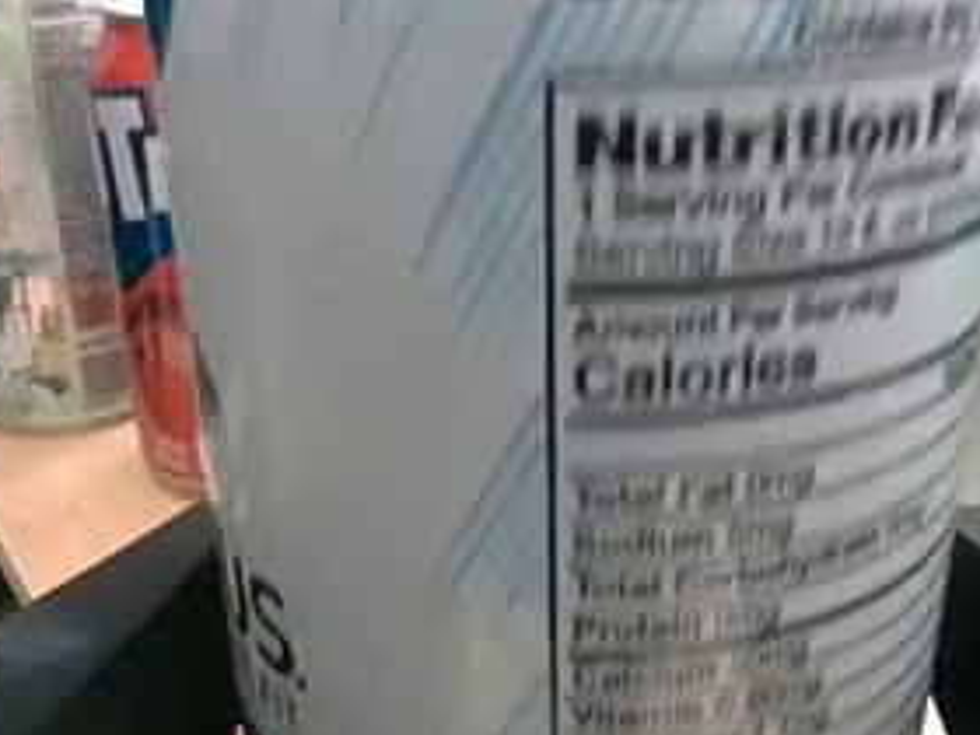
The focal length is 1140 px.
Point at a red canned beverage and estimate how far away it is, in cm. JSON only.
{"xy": [131, 148], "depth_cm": 26.1}
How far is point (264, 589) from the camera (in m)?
0.078
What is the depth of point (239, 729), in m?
0.097
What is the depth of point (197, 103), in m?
0.067
